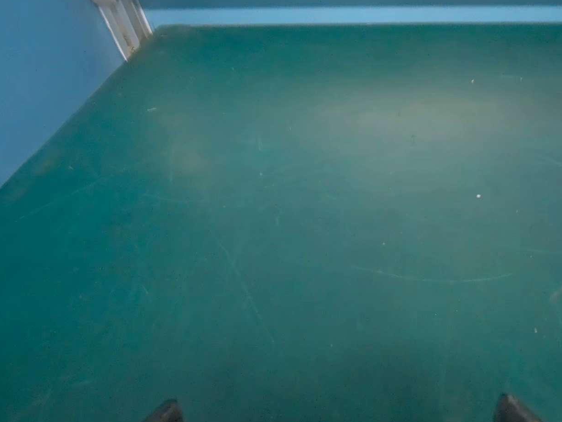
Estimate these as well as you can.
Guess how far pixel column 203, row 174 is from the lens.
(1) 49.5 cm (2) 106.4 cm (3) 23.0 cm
3

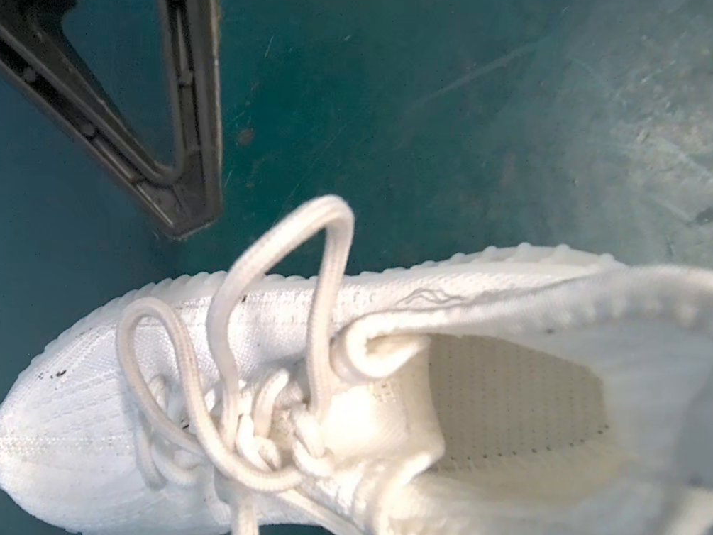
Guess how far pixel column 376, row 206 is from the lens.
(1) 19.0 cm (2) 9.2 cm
1

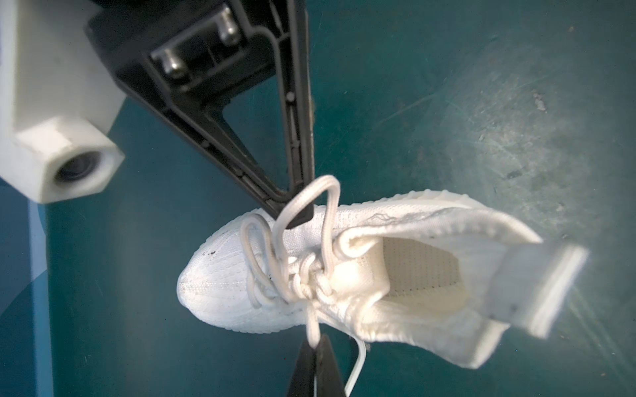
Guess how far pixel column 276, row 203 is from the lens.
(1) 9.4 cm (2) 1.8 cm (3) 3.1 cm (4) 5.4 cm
1

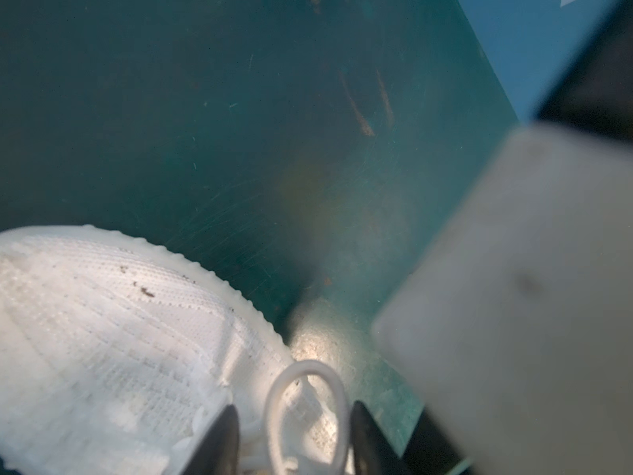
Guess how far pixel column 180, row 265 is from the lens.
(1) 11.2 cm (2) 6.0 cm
1

